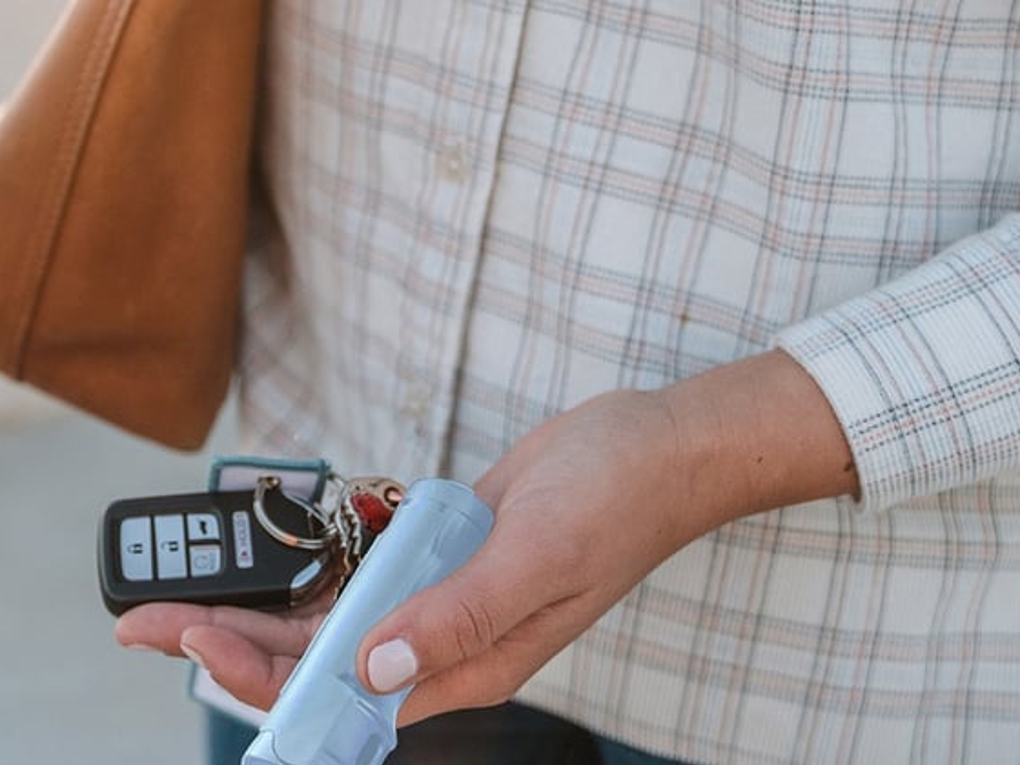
Does the keychain near x=244, y=540 measure wider than 0.08 m across? -> nope
